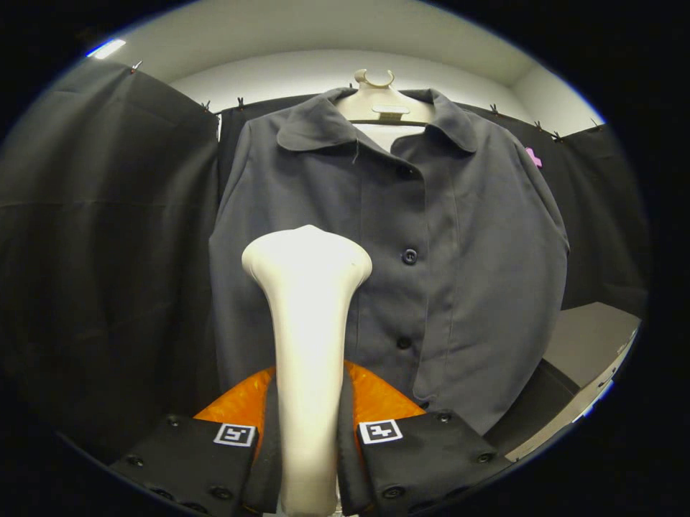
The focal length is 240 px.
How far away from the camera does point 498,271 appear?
0.757ft

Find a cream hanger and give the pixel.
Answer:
[380,101]

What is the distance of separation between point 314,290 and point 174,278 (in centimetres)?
78.8

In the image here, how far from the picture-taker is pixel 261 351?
0.687 feet

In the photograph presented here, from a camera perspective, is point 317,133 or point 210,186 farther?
point 210,186

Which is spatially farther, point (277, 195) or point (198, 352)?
point (198, 352)

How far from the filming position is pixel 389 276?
23.1 cm

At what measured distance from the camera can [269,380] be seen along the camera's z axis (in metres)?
0.104

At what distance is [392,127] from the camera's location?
0.248 metres

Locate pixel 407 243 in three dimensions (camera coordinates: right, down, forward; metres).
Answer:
(0.063, -0.018, 0.233)

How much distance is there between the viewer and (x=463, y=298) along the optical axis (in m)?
0.230

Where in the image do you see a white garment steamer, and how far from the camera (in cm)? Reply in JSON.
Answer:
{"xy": [308, 301], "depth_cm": 12.1}

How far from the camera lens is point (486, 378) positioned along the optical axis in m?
0.221

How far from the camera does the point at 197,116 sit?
0.755 meters

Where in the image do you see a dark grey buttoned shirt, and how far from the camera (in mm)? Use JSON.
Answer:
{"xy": [454, 245], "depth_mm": 233}

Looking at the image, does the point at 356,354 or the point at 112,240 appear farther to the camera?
the point at 112,240

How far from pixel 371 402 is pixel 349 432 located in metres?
0.026

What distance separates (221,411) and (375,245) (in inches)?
8.03

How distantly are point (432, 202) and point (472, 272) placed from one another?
96mm

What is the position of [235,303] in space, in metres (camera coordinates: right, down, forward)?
(-0.105, 0.050, 0.207)
